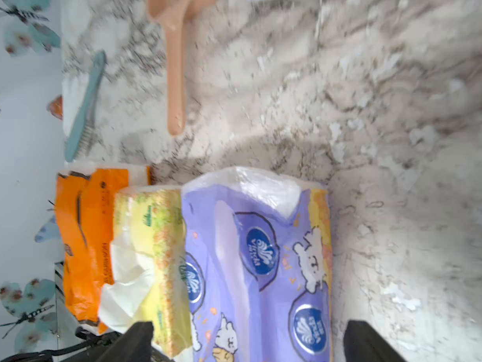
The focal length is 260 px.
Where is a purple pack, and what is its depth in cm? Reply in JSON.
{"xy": [254, 214], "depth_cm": 13.2}
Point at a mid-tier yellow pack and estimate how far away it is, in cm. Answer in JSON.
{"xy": [147, 295], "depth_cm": 20.6}
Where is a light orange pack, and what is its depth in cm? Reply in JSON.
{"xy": [89, 185], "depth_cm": 24.8}
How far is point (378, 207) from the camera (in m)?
0.14
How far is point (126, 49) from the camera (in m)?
0.33
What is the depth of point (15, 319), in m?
0.51
